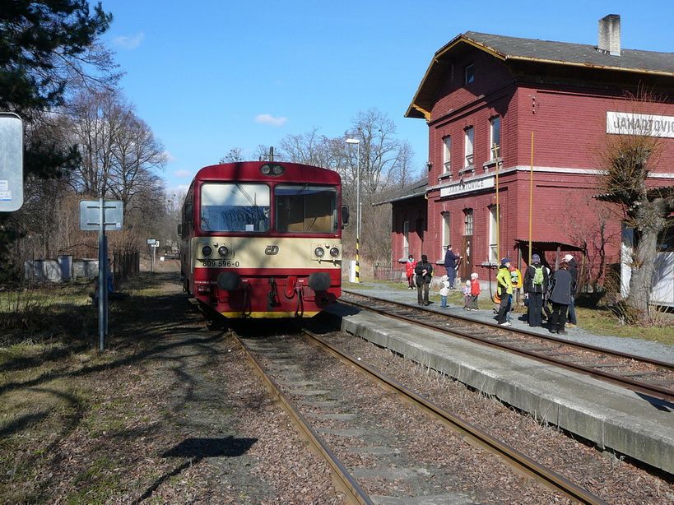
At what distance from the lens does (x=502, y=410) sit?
7.16 metres

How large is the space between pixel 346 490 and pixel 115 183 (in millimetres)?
52939

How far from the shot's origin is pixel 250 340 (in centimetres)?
1237

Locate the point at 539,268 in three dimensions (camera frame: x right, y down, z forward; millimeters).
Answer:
(4534, 359, 14055)

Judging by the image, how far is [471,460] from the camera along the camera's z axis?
5.47 metres

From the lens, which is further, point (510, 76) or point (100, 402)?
point (510, 76)

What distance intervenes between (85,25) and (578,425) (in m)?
10.4

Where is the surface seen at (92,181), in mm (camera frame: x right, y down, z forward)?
(-19960, -5813, 51250)

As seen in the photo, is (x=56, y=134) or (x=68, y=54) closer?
(x=68, y=54)

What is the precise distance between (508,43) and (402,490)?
74.3 feet

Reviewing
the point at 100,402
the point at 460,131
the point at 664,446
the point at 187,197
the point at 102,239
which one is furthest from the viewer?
the point at 460,131

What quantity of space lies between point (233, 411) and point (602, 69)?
2018cm

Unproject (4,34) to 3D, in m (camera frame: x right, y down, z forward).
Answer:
(-5.31, -3.48, 10.02)

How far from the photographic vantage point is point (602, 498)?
4.73 metres

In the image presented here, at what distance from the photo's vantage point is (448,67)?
27.1m

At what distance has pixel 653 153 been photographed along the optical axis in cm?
1548

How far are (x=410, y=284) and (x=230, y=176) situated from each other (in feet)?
53.3

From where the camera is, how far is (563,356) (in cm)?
1052

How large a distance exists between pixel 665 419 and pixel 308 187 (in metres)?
7.49

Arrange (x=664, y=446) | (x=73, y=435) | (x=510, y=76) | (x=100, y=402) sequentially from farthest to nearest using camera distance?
(x=510, y=76) → (x=100, y=402) → (x=73, y=435) → (x=664, y=446)

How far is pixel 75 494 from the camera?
4500mm

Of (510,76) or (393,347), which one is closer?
(393,347)

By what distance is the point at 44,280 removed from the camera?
26.5 m
